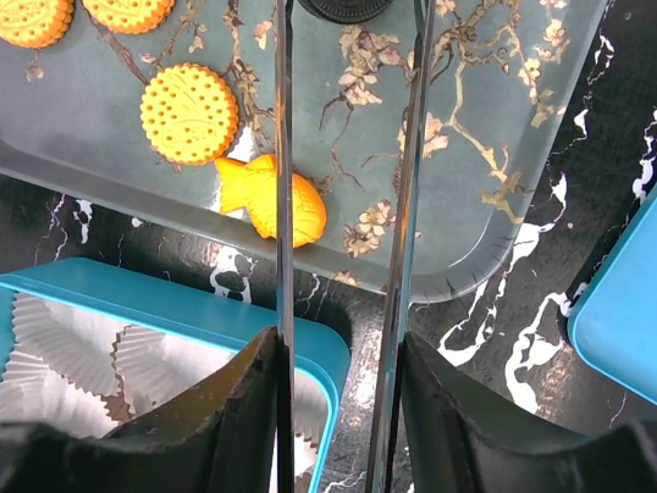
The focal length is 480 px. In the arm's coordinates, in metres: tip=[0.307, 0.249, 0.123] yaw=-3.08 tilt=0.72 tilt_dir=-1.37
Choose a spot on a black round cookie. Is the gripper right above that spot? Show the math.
Black round cookie: at (335, 0)
Where the gripper would land: (366, 286)
Offset right in the picture ≈ -0.012 m
Offset up in the picture ≈ 0.129 m
Picture right, in the arm's axes = (cos(yaw), sin(yaw)) = (cos(-3.08), sin(-3.08)) = (-0.998, -0.062)
Picture up, in the arm's axes = (-sin(yaw), cos(yaw)) = (0.062, -0.998)
Move = offset right × picture right + offset up × picture up = -0.012 × (-0.998, -0.062) + 0.129 × (0.062, -0.998) = (0.020, -0.128) m
Target = tip + move = (0.307, 0.249) + (0.020, -0.128) = (0.327, 0.121) m
Length of the move = √(0.020² + (-0.128)²) = 0.130 m
Lined up (within 0.02 m)? 0.130 ≥ 0.02, so no
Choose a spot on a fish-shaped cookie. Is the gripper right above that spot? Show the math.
Fish-shaped cookie: at (248, 187)
Where the gripper would land: (366, 286)
Offset right in the picture ≈ -0.058 m
Offset up in the picture ≈ 0.050 m
Picture right, in the arm's axes = (cos(yaw), sin(yaw)) = (cos(-3.08), sin(-3.08)) = (-0.998, -0.062)
Picture up, in the arm's axes = (-sin(yaw), cos(yaw)) = (0.062, -0.998)
Move = offset right × picture right + offset up × picture up = -0.058 × (-0.998, -0.062) + 0.050 × (0.062, -0.998) = (0.061, -0.046) m
Target = tip + move = (0.307, 0.249) + (0.061, -0.046) = (0.368, 0.203) m
Length of the move = √(0.061² + (-0.046)²) = 0.076 m
Lined up (within 0.02 m)? 0.076 ≥ 0.02, so no
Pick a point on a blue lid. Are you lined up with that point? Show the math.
Blue lid: at (652, 317)
Where the gripper would land: (366, 286)
Offset right in the picture ≈ 0.145 m
Offset up in the picture ≈ -0.019 m
Picture right, in the arm's axes = (cos(yaw), sin(yaw)) = (cos(-3.08), sin(-3.08)) = (-0.998, -0.062)
Picture up, in the arm's axes = (-sin(yaw), cos(yaw)) = (0.062, -0.998)
Move = offset right × picture right + offset up × picture up = 0.145 × (-0.998, -0.062) + (-0.019) × (0.062, -0.998) = (-0.146, 0.010) m
Target = tip + move = (0.307, 0.249) + (-0.146, 0.010) = (0.161, 0.259) m
Length of the move = √((-0.146)² + 0.010²) = 0.146 m
Lined up (within 0.02 m)? 0.146 ≥ 0.02, so no
